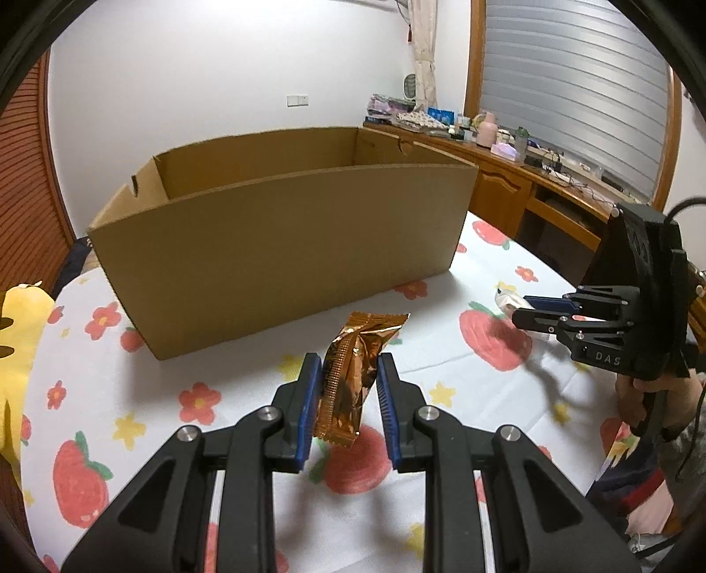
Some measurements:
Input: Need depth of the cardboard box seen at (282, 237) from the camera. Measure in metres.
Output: 0.164
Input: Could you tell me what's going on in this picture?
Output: A black gripper is near a shiny copper-coloured packet on a table with a strawberry-and-flower cloth, with an open cardboard box behind it and a second, hand-held gripper on the right.
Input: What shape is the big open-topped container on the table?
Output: Long and rectangular
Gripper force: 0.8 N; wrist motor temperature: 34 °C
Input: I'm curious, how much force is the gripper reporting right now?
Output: The gripper is reporting a force of 0.8 N.
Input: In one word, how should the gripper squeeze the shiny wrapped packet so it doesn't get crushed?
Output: Gently
